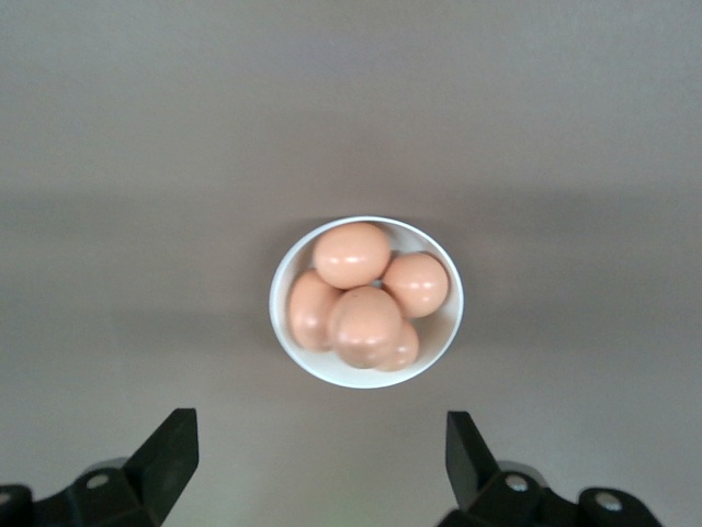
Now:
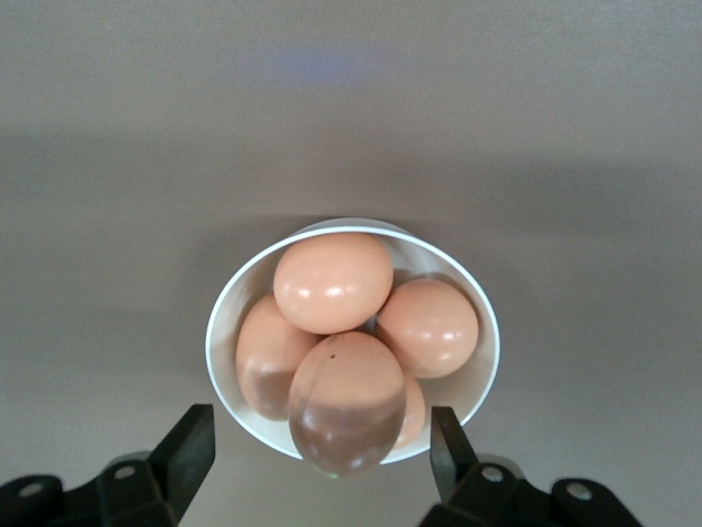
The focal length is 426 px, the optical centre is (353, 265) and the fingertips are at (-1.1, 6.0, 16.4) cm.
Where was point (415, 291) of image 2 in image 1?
[405, 259]
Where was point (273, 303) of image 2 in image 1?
[313, 273]
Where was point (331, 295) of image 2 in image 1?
[351, 262]
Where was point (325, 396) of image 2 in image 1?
[351, 319]
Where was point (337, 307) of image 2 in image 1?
[354, 270]
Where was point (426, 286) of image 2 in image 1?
[413, 256]
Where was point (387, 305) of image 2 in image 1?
[387, 271]
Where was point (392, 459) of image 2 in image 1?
[396, 380]
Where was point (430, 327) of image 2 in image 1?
[415, 280]
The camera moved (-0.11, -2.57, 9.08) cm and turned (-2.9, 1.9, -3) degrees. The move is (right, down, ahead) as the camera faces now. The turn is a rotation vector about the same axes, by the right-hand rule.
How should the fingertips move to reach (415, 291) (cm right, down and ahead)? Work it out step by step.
Same point in image 1: (405, 259)
Lens distortion: small
Corrected for the turn = (405, 259) rotated by (2.9, -1.9, 3) degrees = (392, 240)
Parallax in y = 240 − 291 = -51 px
Pixels from centre = 240 − 265 = -25 px
Depth = (focal length × move down − pixels from centre × move ahead) / parallax = (426 × (-2.57) − (-25) × 9.08) / (-51) = (-1094.82 − (-227)) / (-51) = -867.82 / (-51) = 17.0 cm
Right of the camera = (x − centre x) × depth / focal length = (415 − 353) × 17.0 / 426 = 2.5 cm
Down from the camera = (y − centre y) × depth / focal length = (291 − 265) × 17.0 / 426 = 1.0 cm
From the fingertips = (right, down, depth) − fingertips = (2.5, 1.0, 17.0) − (-1.1, 6.0, 16.4) = (3.6, -5.0, 0.6) cm
If I closed now, would that point be between the fingertips? no
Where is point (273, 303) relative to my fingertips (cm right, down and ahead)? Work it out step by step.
Same point in image 1: (313, 273)
Lens distortion: small
Corrected for the turn = (313, 273) rotated by (2.9, -1.9, 3) degrees = (299, 249)
Parallax in y = 249 − 303 = -54 px
Pixels from centre = 249 − 265 = -16 px
Depth = (focal length × move down − pixels from centre × move ahead) / parallax = (426 × (-2.57) − (-16) × 9.08) / (-54) = (-1094.82 − (-145.28)) / (-54) = -949.54 / (-54) = 17.6 cm
Right of the camera = (x − centre x) × depth / focal length = (273 − 353) × 17.6 / 426 = -3.3 cm
Down from the camera = (y − centre y) × depth / focal length = (303 − 265) × 17.6 / 426 = 1.6 cm
From the fingertips = (right, down, depth) − fingertips = (-3.3, 1.6, 17.6) − (-1.1, 6.0, 16.4) = (-2.2, -4.4, 1.2) cm
If I closed now, would that point be between the fingertips? no
